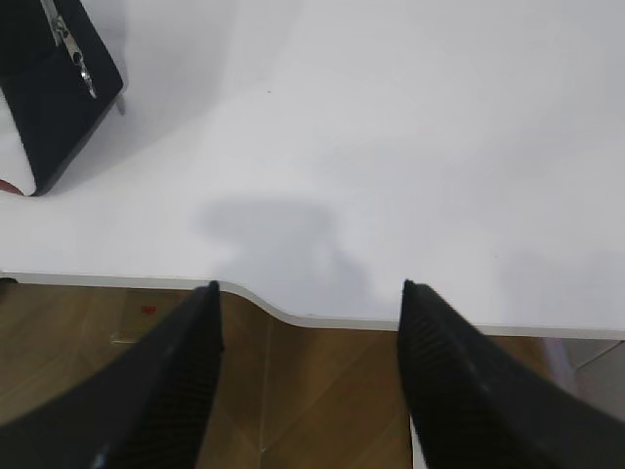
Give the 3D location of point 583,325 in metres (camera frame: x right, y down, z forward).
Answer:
(0.186, 0.075, 0.335)

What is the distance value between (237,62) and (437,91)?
0.196 m

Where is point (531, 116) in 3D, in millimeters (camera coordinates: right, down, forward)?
(202, -93, 449)

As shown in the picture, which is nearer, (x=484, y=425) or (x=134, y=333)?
(x=484, y=425)

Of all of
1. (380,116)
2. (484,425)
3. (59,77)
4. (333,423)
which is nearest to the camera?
(484,425)

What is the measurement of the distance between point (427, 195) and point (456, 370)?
1.036 ft

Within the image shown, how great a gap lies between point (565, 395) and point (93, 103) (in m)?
0.393

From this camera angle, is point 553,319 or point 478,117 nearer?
point 553,319

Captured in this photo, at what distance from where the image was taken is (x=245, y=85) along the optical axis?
45.0 centimetres

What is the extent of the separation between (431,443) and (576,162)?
0.392m

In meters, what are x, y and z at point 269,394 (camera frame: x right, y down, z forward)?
(-0.110, 0.424, 1.151)

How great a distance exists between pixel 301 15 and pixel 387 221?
0.273 meters

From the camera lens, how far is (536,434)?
0.204ft

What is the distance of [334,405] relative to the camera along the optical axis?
114.6 centimetres

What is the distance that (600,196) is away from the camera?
40.0cm

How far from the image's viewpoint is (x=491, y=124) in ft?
1.444

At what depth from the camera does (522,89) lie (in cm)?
47.0

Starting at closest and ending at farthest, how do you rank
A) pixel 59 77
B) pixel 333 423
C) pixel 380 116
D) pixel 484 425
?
pixel 484 425 < pixel 59 77 < pixel 380 116 < pixel 333 423

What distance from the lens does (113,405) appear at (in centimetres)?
7.0

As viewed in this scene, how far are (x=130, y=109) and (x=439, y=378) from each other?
1.311 feet

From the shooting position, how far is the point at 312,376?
118.1 centimetres

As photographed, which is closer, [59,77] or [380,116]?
[59,77]

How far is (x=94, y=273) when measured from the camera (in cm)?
33.3
